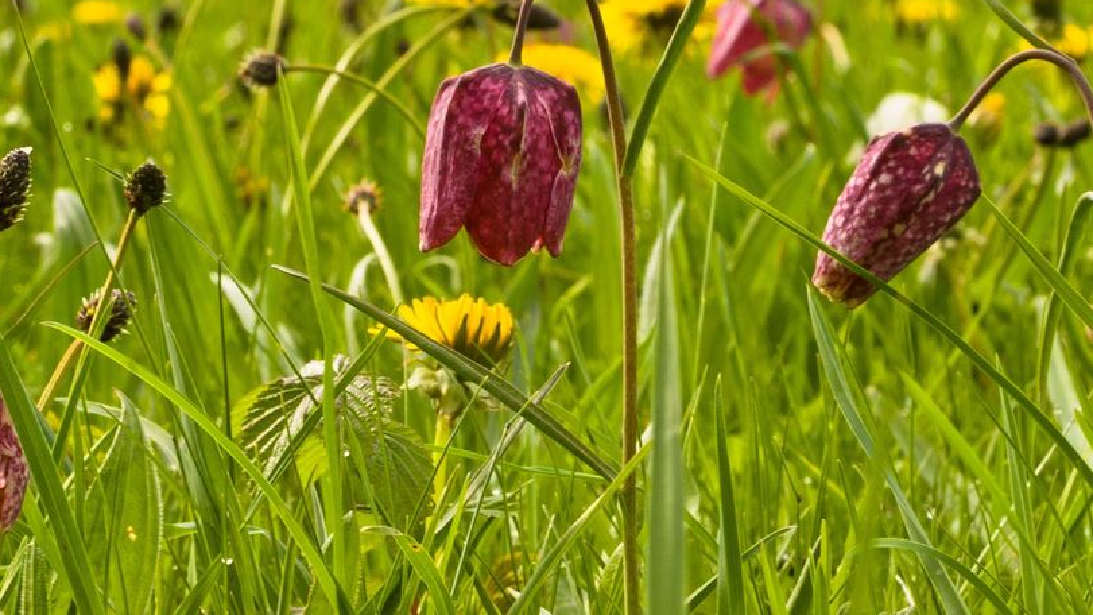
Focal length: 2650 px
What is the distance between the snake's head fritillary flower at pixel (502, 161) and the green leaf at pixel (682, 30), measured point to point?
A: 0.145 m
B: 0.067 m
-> B
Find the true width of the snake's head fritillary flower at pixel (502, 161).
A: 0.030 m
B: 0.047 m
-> A
